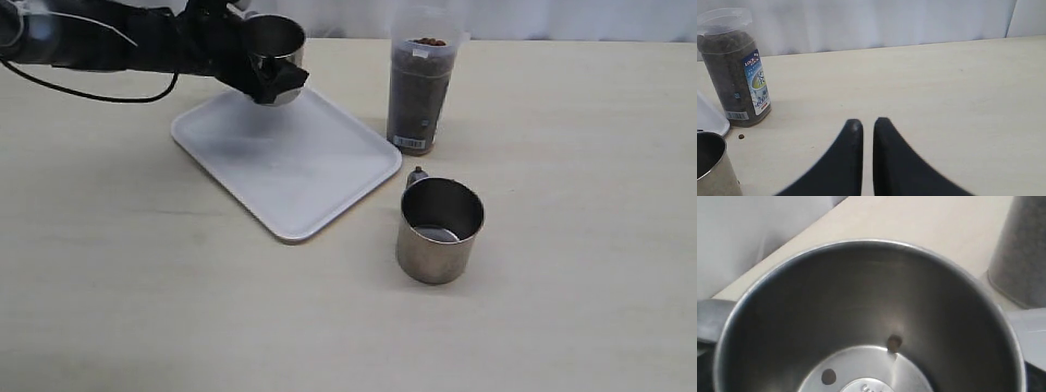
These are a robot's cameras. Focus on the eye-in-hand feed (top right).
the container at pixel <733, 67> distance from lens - 42.6 centimeters
